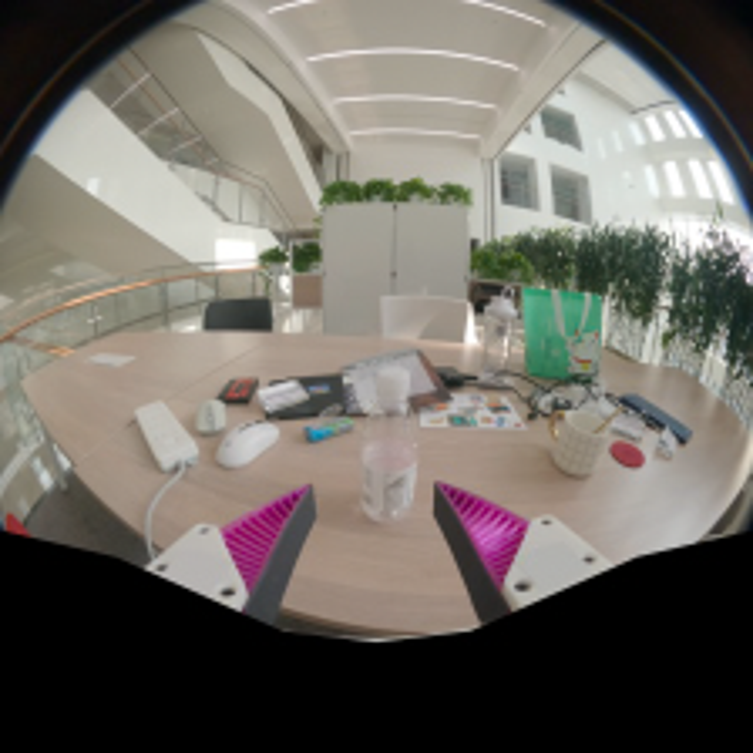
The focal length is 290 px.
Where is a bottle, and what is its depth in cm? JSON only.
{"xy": [388, 455], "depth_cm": 27.8}
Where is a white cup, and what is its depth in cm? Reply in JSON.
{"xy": [579, 448], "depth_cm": 33.7}
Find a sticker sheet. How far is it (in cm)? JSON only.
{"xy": [465, 408], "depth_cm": 57.7}
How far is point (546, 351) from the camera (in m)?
0.703
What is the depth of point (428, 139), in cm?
517.3
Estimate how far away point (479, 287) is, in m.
2.822
